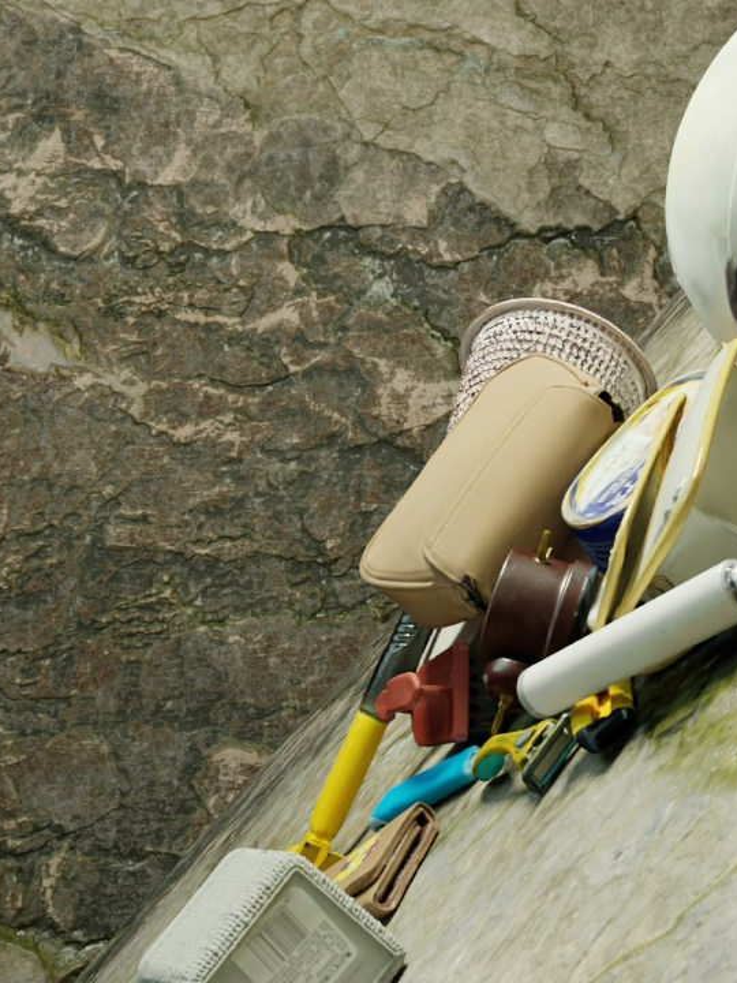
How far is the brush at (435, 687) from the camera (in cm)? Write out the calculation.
Edge pixels: (378, 716), (472, 661)
Actual span parallel to the image plane ~ 7.5 cm
Span in pixels = sqrt((472 - 378)**2 + (716 - 661)**2) = 109 px
Focal length ~ 1250 px
Depth = focal length * actual span / span in pixels = 1250 * 7.5 / 109 = 86.0 cm
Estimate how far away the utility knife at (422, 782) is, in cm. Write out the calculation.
Edge pixels: (368, 820), (470, 766)
Actual span parallel to the image plane ~ 7.5 cm
Span in pixels = sqrt((470 - 368)**2 + (820 - 766)**2) = 115 px
Depth = focal length * actual span / span in pixels = 1250 * 7.5 / 115 = 81.5 cm
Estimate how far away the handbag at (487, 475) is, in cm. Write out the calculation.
Edge pixels: (585, 376), (409, 615)
Actual span parallel to the image plane ~ 20.2 cm
Span in pixels = sqrt((585 - 409)**2 + (615 - 376)**2) = 297 px
Depth = focal length * actual span / span in pixels = 1250 * 20.2 / 297 = 85.0 cm
